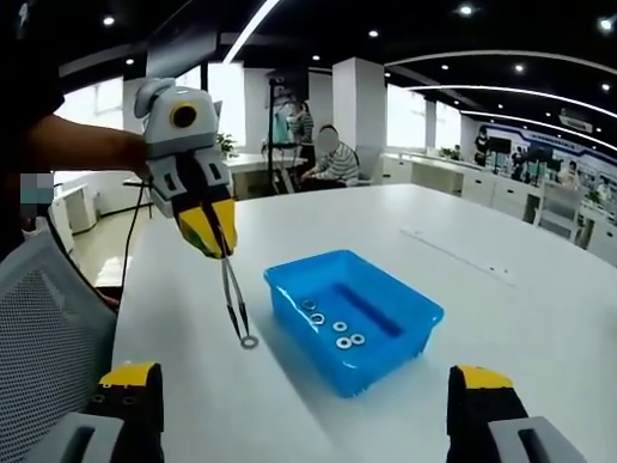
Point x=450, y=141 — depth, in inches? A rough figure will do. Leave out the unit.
218
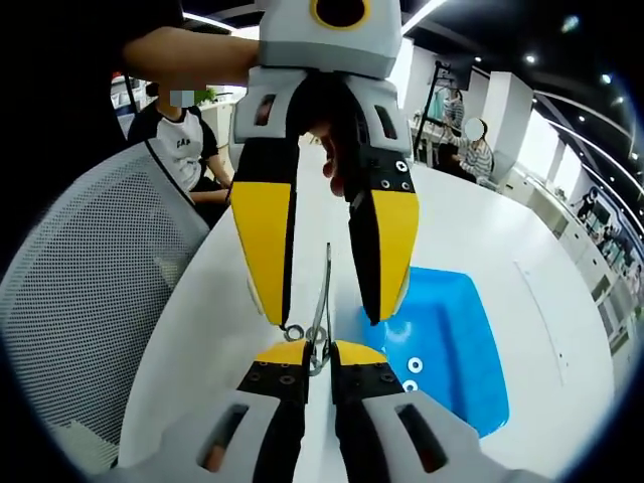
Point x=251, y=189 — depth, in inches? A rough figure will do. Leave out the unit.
3
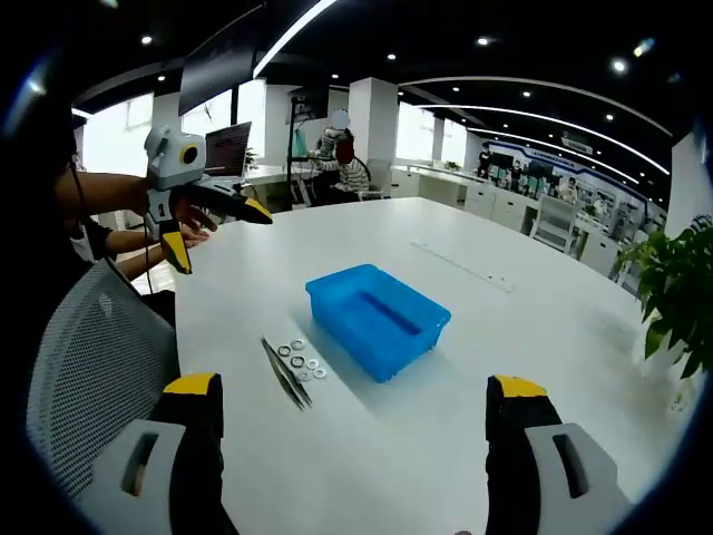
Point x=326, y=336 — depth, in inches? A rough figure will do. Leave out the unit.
12
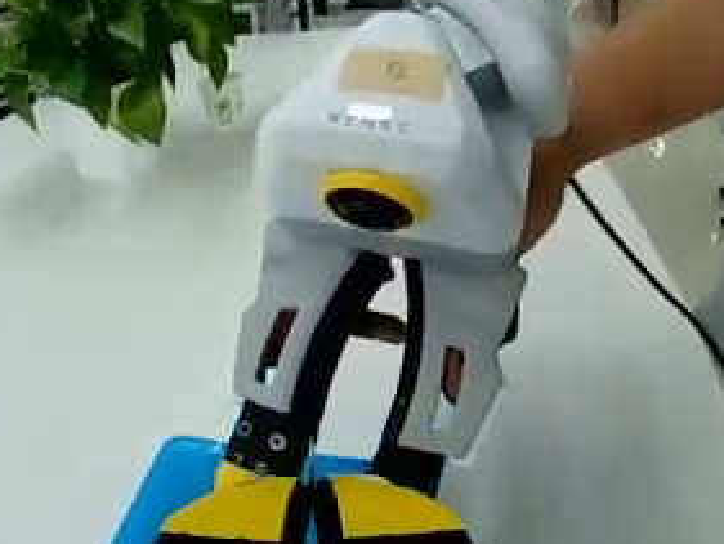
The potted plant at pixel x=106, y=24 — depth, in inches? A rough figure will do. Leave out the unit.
18
